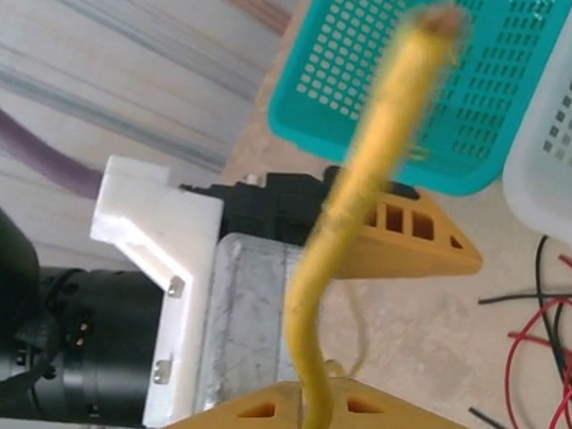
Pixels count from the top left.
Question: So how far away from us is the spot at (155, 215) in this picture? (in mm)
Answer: Somewhere near 132 mm.

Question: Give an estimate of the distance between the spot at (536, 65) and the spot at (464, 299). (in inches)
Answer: Looks like 7.9 in.

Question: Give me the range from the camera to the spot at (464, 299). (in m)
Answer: Roughly 0.471 m.

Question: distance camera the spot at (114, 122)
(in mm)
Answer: About 736 mm from the camera.

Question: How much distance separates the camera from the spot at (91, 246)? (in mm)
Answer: I'd say 777 mm.

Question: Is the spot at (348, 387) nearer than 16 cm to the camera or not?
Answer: Yep

